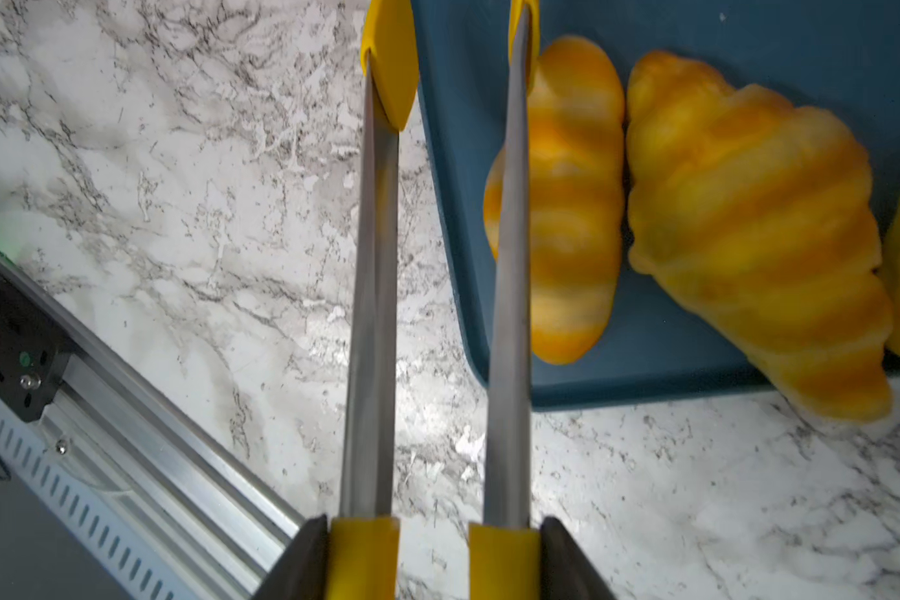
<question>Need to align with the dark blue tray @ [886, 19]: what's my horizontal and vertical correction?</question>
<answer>Right 18.2 cm, then up 10.3 cm</answer>
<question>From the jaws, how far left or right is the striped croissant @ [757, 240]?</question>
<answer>Right 10.6 cm</answer>
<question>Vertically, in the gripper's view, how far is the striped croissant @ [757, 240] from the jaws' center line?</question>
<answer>Up 3.9 cm</answer>
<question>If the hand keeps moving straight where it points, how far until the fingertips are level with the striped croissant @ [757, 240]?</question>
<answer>7.5 cm</answer>
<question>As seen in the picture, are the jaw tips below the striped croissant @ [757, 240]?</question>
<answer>Yes</answer>
